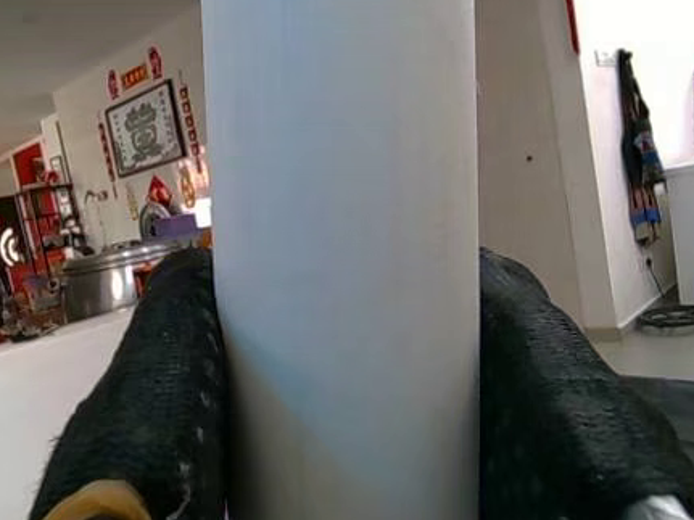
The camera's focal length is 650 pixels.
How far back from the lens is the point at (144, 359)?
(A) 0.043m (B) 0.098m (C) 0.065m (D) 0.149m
C
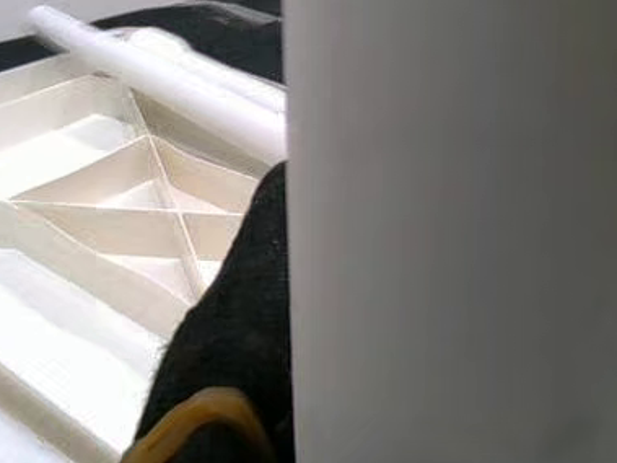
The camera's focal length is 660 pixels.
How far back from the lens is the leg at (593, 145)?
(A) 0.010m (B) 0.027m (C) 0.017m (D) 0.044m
D
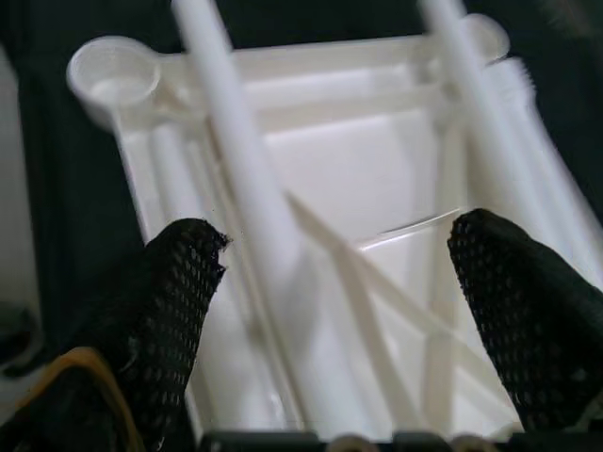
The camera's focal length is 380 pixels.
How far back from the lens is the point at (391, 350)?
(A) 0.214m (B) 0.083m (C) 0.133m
A
